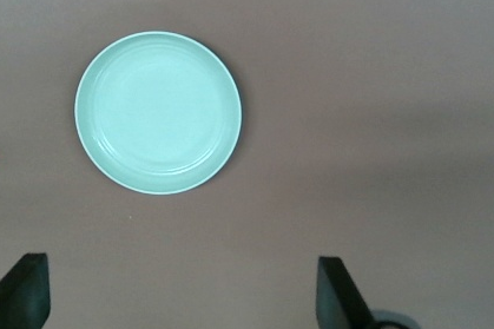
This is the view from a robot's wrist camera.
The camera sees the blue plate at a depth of 559 millimeters.
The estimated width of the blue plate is 199 millimeters.
